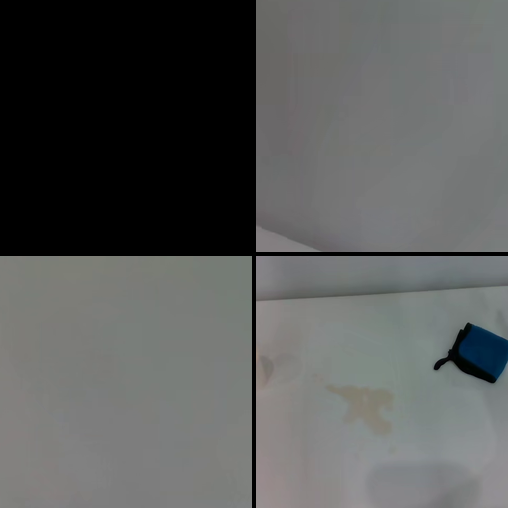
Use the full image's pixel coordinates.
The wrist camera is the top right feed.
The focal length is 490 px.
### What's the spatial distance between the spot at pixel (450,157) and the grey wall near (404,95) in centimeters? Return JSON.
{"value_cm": 8.0}

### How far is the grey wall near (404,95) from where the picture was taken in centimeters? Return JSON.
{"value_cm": 50.5}

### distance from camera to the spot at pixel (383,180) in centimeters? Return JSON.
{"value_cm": 53.3}

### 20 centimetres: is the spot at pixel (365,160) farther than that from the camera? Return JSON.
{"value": true}

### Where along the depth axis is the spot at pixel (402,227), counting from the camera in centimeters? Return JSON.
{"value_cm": 54.3}

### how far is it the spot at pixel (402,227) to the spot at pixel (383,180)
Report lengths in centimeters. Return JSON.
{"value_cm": 5.8}

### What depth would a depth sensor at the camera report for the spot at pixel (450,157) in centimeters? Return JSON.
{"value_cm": 51.4}

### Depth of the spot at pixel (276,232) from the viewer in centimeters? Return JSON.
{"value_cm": 57.3}

